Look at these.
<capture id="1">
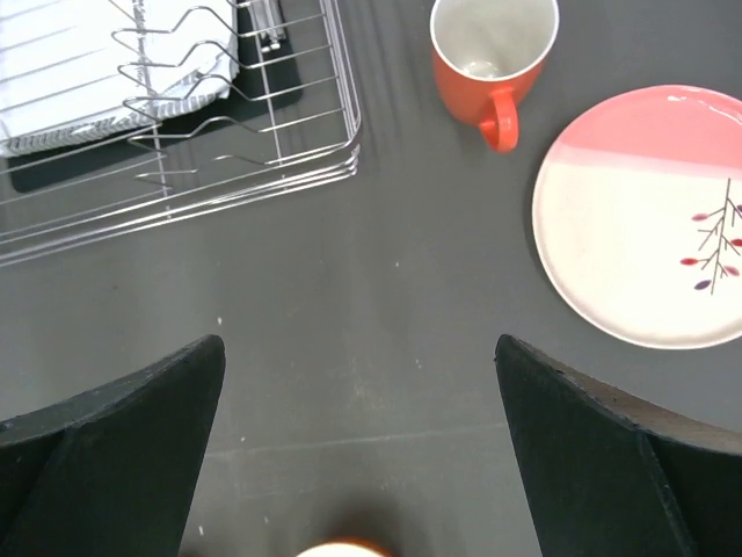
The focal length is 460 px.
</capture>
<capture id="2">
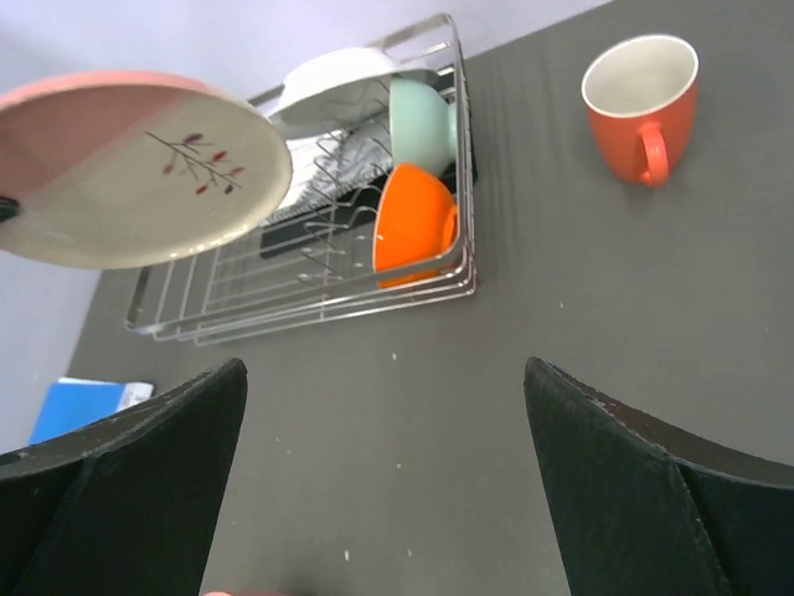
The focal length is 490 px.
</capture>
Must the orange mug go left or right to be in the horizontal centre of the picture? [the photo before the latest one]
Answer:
left
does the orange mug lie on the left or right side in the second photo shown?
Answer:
right
